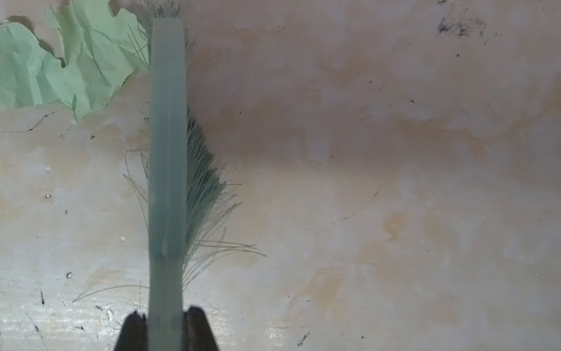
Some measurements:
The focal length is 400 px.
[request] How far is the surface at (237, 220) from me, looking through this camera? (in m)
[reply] The camera is 0.219 m from the surface at (237, 220).
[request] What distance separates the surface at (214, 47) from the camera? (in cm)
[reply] I'd estimate 20.5 cm.
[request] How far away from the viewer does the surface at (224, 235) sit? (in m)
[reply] About 0.218 m.
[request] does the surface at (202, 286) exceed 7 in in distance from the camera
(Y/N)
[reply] Y
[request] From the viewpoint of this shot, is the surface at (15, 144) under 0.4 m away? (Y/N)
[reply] Y
